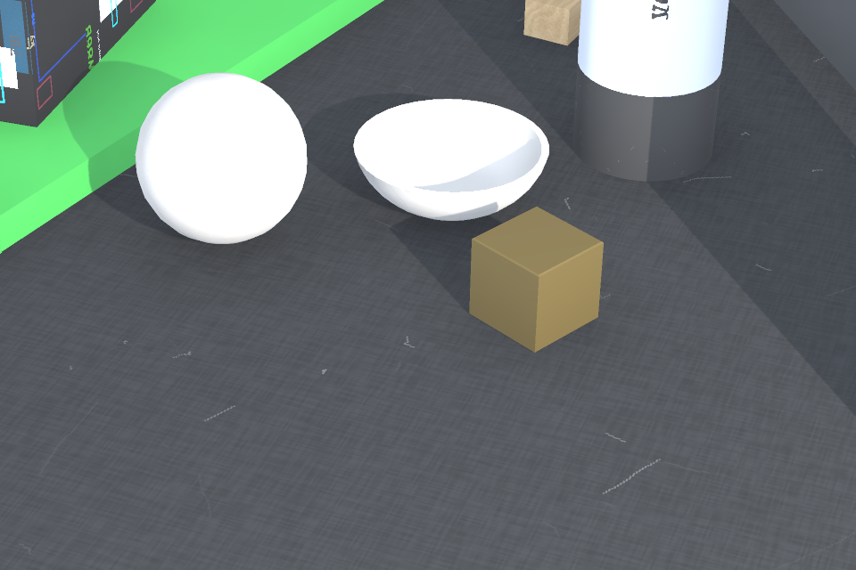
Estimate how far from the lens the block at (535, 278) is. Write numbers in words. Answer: Seventy-four centimetres
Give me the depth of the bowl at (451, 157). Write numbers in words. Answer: Eighty-six centimetres
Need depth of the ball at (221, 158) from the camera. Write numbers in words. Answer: Seventy-seven centimetres
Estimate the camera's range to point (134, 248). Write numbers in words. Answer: Eighty-one centimetres
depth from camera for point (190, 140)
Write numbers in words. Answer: Seventy-seven centimetres
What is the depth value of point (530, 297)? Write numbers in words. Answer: Seventy-four centimetres
